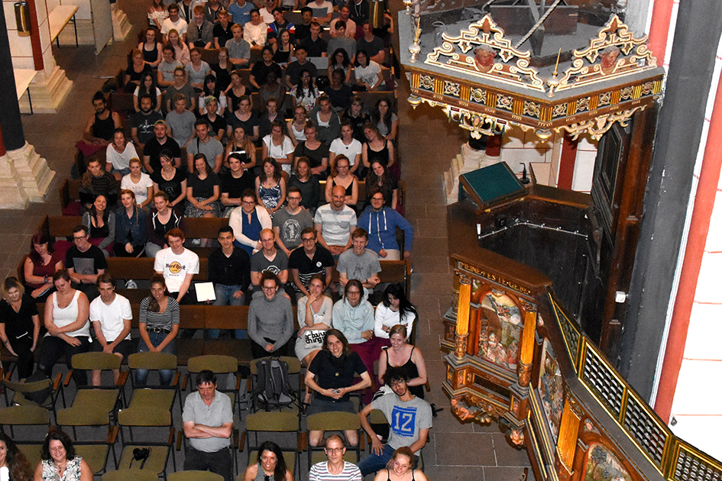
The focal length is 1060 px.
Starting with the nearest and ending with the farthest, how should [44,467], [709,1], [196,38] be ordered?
[709,1] < [44,467] < [196,38]

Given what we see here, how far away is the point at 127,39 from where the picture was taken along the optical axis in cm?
1841

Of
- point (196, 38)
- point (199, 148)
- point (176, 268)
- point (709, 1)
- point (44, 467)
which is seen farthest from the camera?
point (196, 38)

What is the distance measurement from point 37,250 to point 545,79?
5837mm

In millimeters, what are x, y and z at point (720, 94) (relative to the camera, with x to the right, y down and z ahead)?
(1868, -765, 5701)

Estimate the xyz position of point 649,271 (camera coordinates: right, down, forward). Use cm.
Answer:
(165, 18, 628)

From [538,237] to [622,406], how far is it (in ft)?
8.12

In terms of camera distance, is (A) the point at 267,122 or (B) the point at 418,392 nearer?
(B) the point at 418,392

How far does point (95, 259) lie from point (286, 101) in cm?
409

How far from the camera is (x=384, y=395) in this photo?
836cm

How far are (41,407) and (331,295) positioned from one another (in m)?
2.72

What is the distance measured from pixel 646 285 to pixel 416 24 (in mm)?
2107

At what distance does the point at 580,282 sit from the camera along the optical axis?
7616mm

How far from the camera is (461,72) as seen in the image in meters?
6.04

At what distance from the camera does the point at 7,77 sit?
12508 mm

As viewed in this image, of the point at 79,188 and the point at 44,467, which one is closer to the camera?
the point at 44,467

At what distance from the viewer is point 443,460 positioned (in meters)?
9.12

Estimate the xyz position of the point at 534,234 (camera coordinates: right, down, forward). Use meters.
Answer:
(1.23, -0.05, 7.69)

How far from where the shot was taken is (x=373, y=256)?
974 cm

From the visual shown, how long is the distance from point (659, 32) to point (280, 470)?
391cm

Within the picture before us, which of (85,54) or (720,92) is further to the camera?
(85,54)

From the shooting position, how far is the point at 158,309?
9.29m

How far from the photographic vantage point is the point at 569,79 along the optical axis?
229 inches
